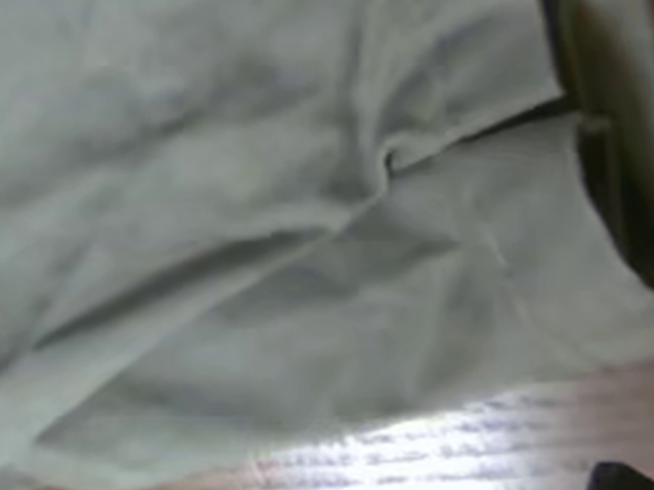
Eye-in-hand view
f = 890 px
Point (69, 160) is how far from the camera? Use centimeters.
approximately 18.9 centimeters

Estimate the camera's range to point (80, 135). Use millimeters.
approximately 186 millimeters

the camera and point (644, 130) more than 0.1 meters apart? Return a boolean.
true

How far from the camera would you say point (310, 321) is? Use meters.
approximately 0.189 meters

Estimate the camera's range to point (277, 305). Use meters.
approximately 0.189 meters

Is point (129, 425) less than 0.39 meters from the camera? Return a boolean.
true

